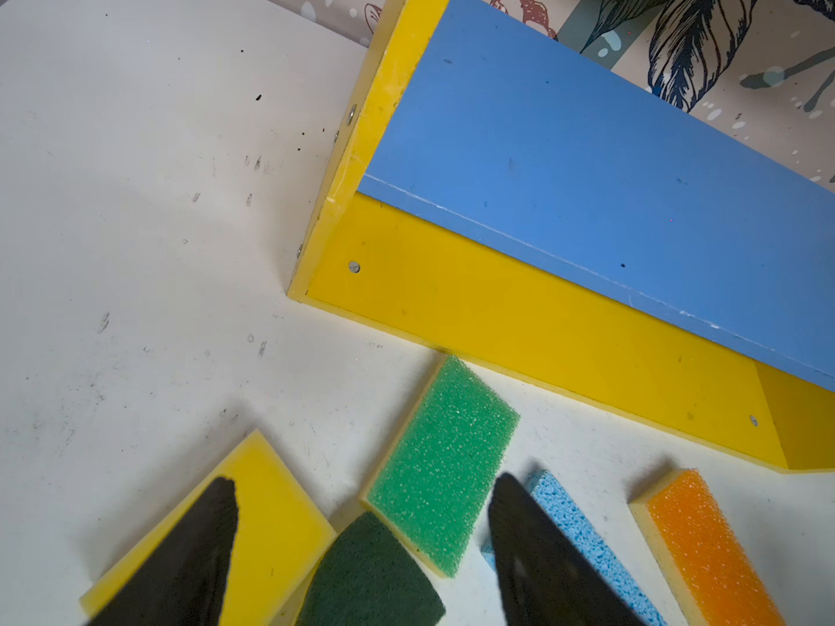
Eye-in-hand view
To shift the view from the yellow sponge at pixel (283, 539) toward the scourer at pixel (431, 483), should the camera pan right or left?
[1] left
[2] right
[2] right
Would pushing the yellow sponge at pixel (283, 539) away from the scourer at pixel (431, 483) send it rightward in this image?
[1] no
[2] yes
[1] no
